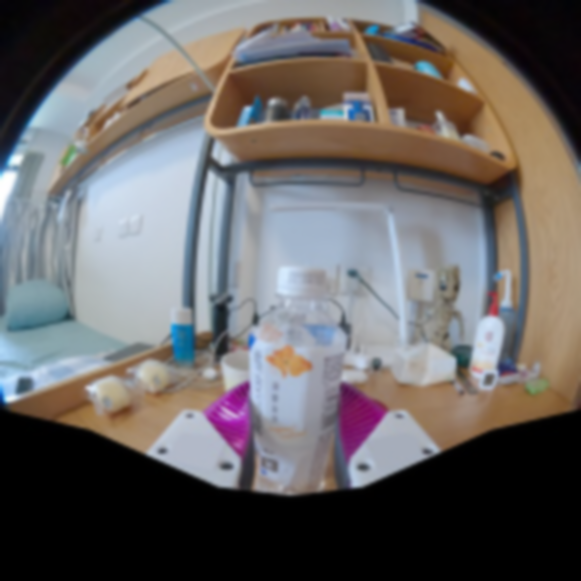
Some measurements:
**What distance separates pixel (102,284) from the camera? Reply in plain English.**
It's 84.5 centimeters away.

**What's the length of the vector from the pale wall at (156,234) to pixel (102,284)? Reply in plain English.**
They're about 48.6 centimeters apart.

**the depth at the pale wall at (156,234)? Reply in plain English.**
That's 75.4 centimeters.

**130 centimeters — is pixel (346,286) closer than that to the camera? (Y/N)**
Y

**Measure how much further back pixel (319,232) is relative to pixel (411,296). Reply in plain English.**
8.5 centimeters, approximately.

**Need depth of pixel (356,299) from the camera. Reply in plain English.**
Roughly 62.2 centimeters from the viewpoint.

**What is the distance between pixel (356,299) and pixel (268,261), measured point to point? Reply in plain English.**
I'd say 27.9 centimeters.

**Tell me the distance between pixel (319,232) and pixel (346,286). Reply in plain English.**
Roughly 17.2 centimeters in a straight line.

